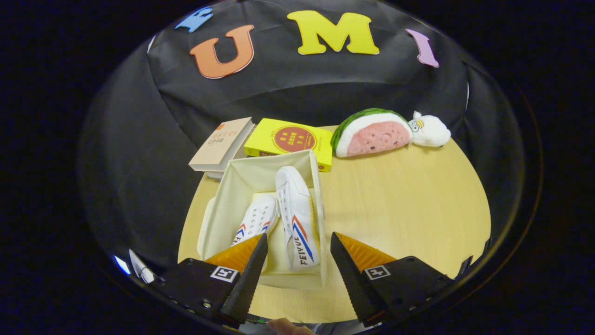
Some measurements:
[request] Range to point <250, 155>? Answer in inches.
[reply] About 17.2 in.
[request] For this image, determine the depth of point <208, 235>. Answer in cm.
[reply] Approximately 19.1 cm.
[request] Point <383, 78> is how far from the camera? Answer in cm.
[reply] Depth: 45.8 cm.
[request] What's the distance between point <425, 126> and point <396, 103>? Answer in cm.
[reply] I'd say 25.3 cm.
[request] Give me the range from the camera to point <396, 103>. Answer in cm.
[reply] Its depth is about 55.2 cm.
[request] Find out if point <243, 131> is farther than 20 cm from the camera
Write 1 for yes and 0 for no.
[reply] 1
